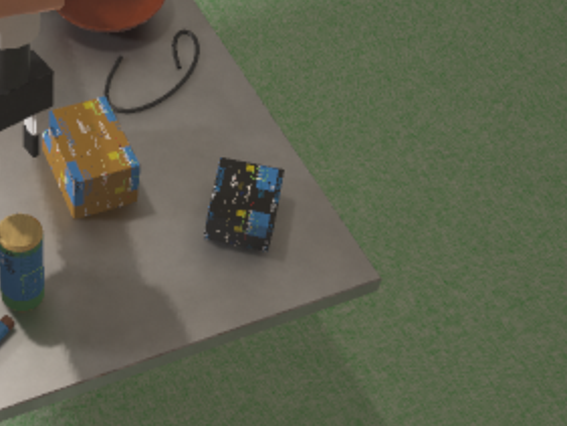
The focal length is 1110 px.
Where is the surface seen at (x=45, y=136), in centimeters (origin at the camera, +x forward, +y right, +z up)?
(141.8, -30.5, 10.0)

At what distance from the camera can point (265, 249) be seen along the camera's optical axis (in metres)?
1.411

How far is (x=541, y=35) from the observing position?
2.758m

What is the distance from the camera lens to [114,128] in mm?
1401

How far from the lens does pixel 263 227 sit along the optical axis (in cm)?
137.7

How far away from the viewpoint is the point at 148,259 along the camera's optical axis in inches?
54.33

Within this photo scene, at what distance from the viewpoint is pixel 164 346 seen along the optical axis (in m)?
1.310

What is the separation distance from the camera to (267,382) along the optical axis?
208.6 cm

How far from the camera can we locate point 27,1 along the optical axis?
1016 mm

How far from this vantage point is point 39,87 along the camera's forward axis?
45.56 inches
